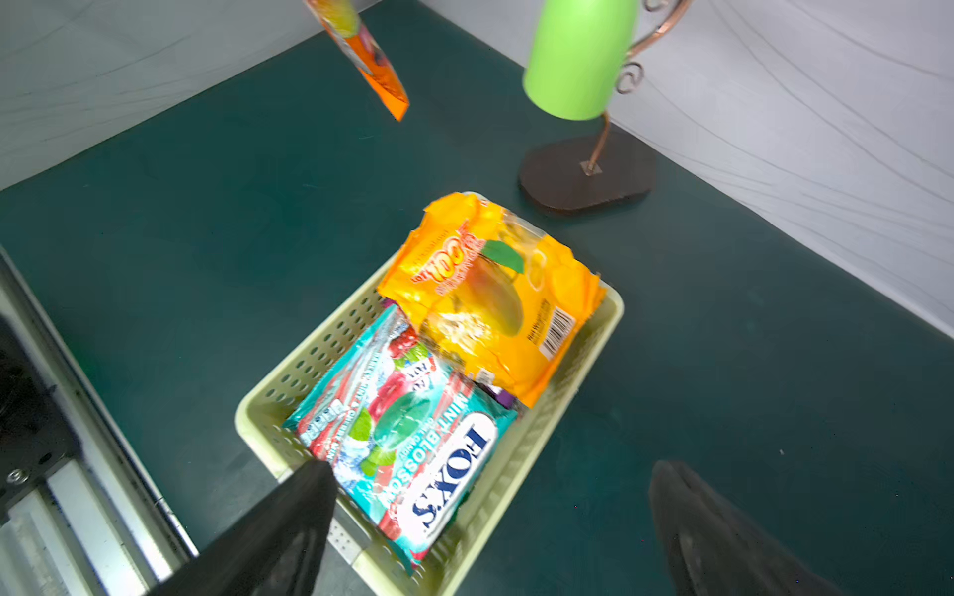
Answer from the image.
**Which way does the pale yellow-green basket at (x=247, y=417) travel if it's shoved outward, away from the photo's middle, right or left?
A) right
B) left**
B

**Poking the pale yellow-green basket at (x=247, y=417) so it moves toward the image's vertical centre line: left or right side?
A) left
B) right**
A

